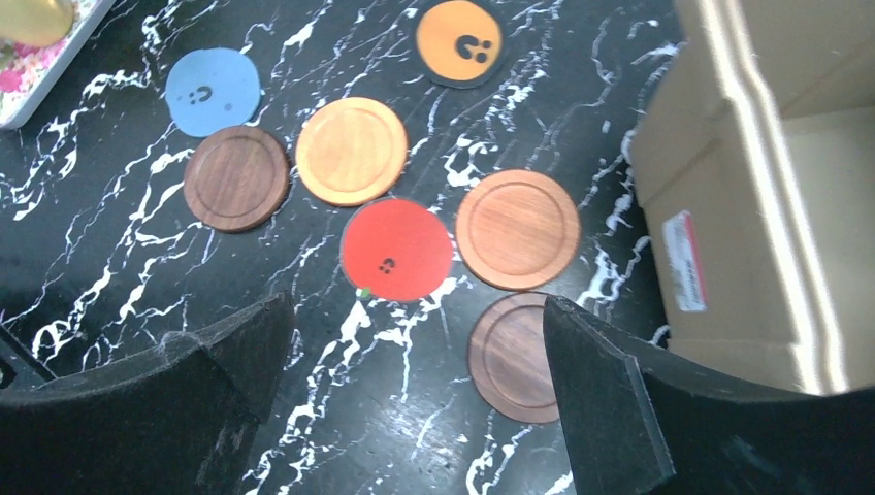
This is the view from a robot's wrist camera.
Which horizontal direction does the tan case @ (754, 141) take toward the floral rectangular tray @ (31, 66) in this image, right or left?
=> Left
Is the width of the orange coaster @ (518, 222) over 200 mm? (yes/no)
=> No
Moving the floral rectangular tray @ (31, 66) toward the orange coaster @ (518, 222): up or down, as seen in the picture?
=> Down
If the robot picked up the floral rectangular tray @ (31, 66), which way would it have to carry it in the image to reach the tan case @ (754, 141), down or up?
=> Down
